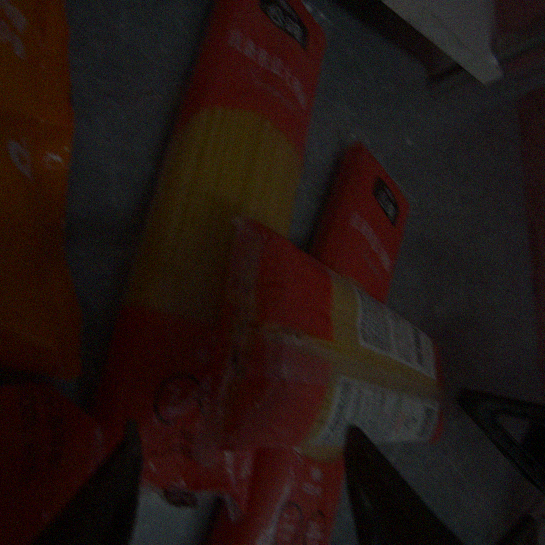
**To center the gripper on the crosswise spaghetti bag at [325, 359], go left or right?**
right

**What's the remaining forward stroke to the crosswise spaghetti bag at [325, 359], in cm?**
4cm

